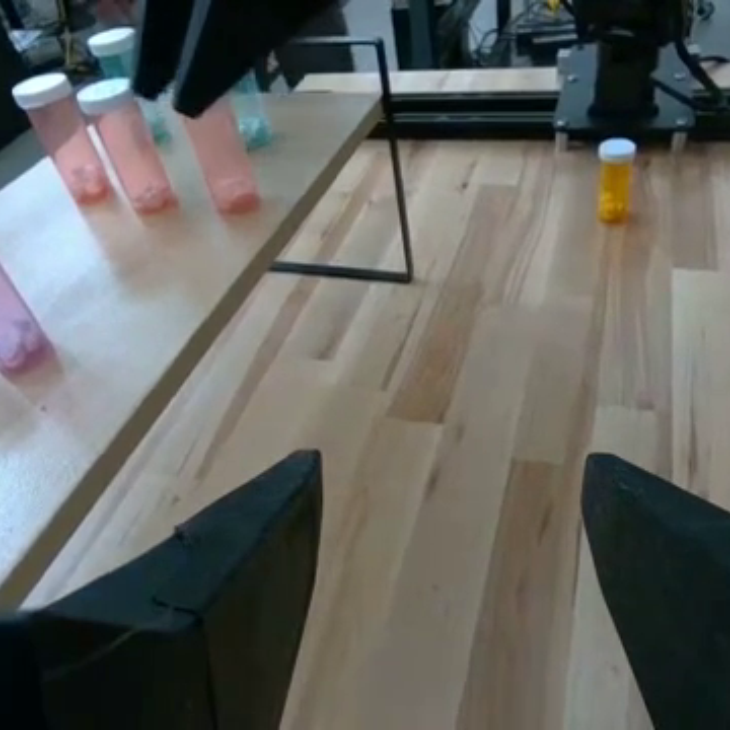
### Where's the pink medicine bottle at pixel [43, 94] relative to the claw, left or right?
Left

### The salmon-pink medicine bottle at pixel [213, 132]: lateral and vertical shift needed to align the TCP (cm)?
Left by 10.1 centimetres and up by 5.5 centimetres

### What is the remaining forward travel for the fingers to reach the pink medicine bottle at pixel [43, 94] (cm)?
Roughly 25.2 centimetres

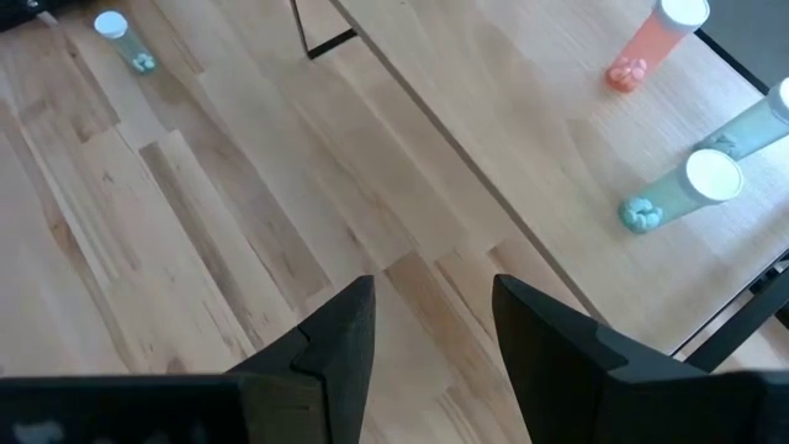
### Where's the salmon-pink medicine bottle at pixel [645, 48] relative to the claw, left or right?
Right

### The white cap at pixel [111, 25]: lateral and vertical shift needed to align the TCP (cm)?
Left by 29.0 centimetres and up by 9.9 centimetres

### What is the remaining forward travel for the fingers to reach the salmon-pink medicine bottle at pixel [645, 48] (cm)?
Roughly 15.9 centimetres

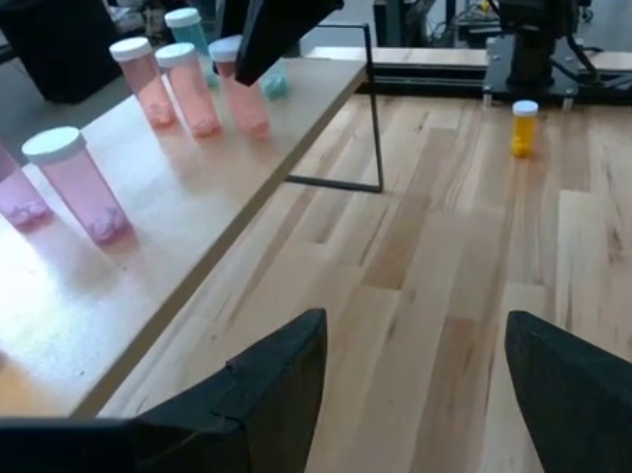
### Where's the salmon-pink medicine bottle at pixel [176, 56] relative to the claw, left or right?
Left

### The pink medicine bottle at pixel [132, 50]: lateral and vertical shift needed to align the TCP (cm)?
Left by 19.0 centimetres and up by 8.3 centimetres

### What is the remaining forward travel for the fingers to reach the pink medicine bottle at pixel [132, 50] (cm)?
Roughly 25.2 centimetres

